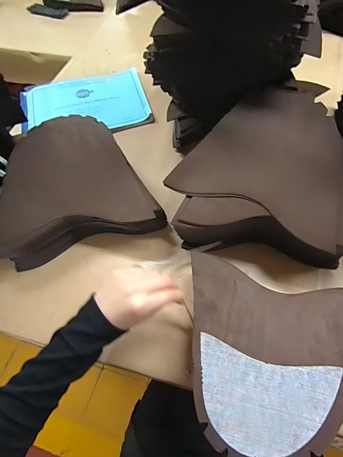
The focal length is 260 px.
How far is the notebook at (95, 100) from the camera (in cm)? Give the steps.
Opposite edges: (21, 124), (148, 101)
True size ≈ 32.0 cm
Size in pixels = √((148 - 21)² + (124 - 101)²) = 129 px
Distance from the camera = focal length × true size / size in pixels = 260 × 32.0 / 129 = 64.5 cm
